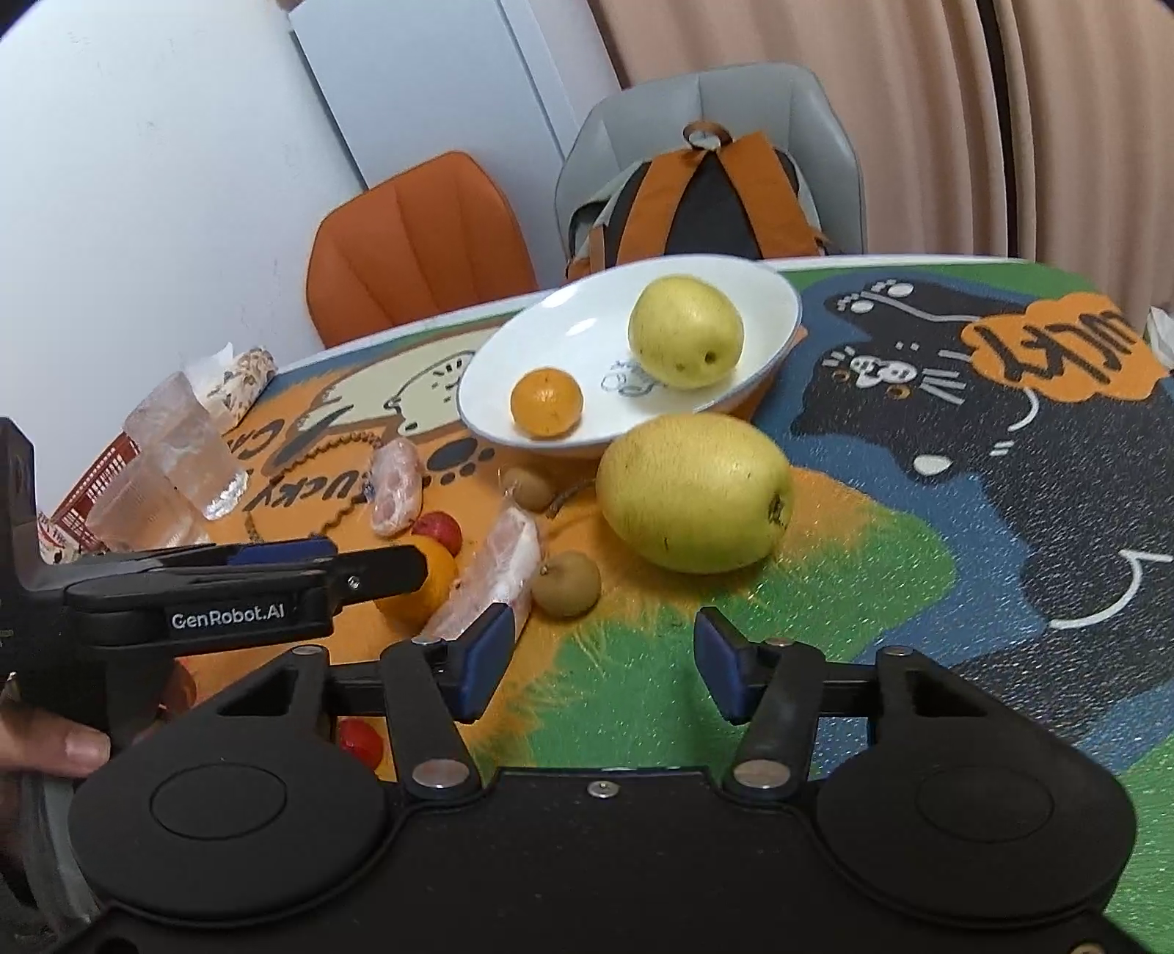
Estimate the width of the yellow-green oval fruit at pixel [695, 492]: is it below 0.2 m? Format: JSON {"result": true}
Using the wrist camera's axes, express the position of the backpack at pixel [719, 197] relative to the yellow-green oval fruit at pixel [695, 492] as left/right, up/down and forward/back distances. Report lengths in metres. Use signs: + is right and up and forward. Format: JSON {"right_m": 0.120, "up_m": 0.374, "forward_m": 0.446}
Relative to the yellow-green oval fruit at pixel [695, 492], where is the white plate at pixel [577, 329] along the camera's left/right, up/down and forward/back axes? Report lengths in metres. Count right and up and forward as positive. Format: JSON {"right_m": -0.050, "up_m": 0.113, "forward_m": 0.200}
